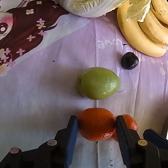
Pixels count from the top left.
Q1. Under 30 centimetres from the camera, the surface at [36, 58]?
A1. yep

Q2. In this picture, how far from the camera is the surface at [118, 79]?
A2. It's 15.3 centimetres away.

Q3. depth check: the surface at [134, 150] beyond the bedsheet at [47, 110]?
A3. nope

